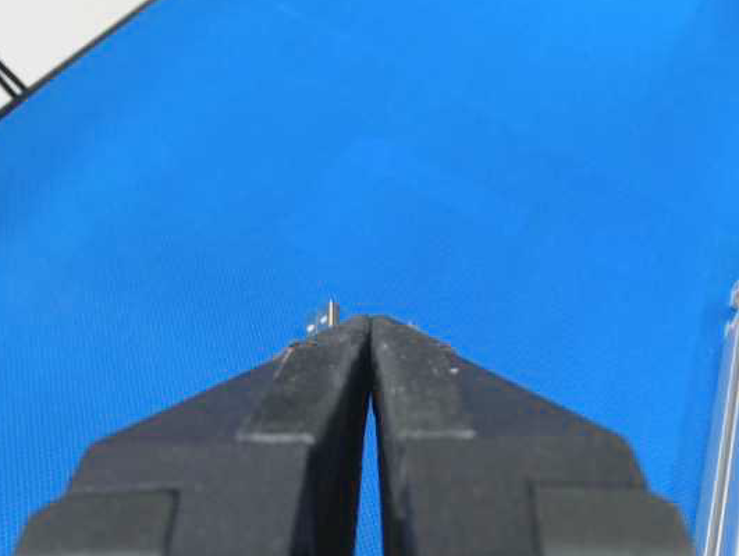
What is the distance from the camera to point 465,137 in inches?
14.71

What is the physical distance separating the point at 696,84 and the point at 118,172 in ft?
0.92

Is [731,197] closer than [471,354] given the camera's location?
No

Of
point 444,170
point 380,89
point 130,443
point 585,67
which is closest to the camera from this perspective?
point 130,443

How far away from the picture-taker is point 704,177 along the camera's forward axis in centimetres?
38.8

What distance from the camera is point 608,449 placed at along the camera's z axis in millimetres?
90

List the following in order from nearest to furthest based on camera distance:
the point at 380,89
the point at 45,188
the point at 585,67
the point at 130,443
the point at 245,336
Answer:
the point at 130,443 → the point at 245,336 → the point at 45,188 → the point at 380,89 → the point at 585,67

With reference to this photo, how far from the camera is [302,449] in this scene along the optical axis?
9.3cm

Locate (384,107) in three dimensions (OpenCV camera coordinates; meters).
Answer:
(0.006, -0.070, 0.376)

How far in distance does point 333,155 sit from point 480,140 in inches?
2.58

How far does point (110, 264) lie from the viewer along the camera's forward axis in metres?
0.29

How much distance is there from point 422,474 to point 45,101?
29.2 cm

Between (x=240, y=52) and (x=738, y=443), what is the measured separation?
9.74 inches

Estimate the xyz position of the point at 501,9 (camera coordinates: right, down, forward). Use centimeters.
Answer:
(6.6, -13.3, 45.1)

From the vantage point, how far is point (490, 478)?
8.4cm

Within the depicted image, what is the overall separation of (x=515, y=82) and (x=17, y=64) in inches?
8.28

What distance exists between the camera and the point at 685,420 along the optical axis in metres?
0.29

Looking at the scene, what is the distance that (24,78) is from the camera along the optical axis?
352 millimetres

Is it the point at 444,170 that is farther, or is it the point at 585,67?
the point at 585,67

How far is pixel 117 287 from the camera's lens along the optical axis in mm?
285

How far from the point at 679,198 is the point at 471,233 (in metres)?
0.10

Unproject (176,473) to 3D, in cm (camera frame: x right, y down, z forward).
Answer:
(-1.8, 1.9, 8.6)
